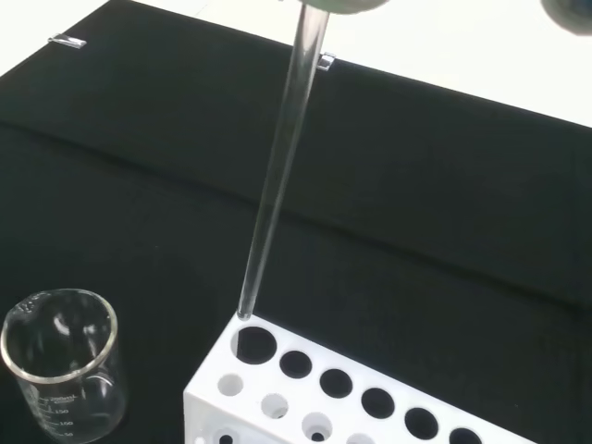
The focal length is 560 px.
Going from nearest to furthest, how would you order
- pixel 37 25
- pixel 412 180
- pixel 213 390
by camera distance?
1. pixel 213 390
2. pixel 412 180
3. pixel 37 25

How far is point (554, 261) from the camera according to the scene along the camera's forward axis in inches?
23.08

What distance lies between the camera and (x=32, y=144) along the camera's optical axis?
610 millimetres

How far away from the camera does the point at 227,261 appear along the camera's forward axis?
53.1cm

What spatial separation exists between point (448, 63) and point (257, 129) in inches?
14.07

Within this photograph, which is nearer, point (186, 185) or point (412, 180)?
point (186, 185)

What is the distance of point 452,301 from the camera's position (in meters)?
0.53

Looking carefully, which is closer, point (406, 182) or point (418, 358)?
point (418, 358)

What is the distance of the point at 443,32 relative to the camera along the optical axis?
0.94m

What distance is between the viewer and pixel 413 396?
14.21 inches

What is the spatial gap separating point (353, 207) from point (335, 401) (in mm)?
286

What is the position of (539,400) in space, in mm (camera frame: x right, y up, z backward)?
(198, -146, -469)

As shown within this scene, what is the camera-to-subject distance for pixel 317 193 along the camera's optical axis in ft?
2.01

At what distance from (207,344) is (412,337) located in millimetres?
177

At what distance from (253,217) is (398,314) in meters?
0.17

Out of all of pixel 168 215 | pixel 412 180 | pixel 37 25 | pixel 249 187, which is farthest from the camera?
pixel 37 25

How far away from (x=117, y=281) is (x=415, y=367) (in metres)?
0.27

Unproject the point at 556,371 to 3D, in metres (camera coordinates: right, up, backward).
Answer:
(0.221, -0.128, -0.491)

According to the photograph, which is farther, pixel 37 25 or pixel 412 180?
pixel 37 25

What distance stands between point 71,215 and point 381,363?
0.32m

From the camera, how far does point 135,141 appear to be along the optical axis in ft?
2.09

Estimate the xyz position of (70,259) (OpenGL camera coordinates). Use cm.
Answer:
(-20.4, -3.3, -51.0)

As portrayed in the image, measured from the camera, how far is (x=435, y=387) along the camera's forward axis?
46.5 centimetres
